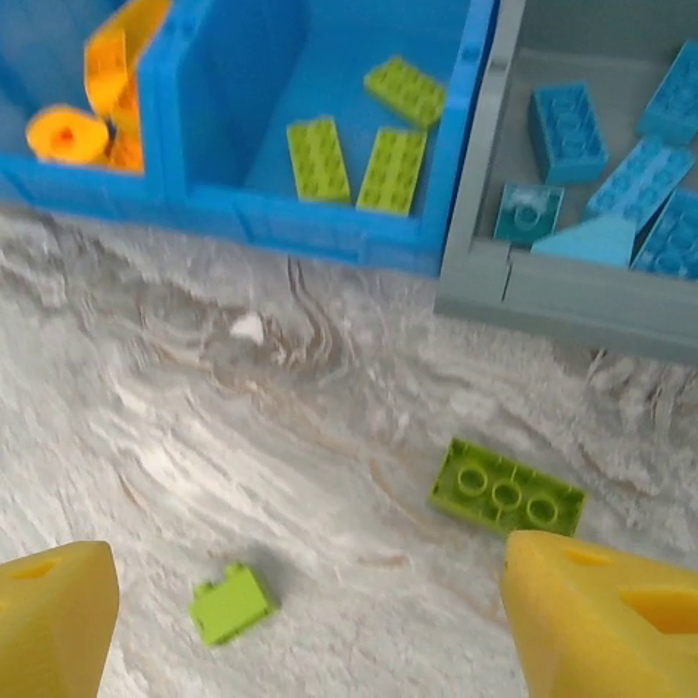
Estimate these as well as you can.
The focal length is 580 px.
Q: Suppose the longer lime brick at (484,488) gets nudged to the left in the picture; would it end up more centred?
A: yes
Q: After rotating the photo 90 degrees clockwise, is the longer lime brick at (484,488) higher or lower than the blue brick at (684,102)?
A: higher
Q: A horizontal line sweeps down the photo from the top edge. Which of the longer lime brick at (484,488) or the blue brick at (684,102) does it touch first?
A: the blue brick
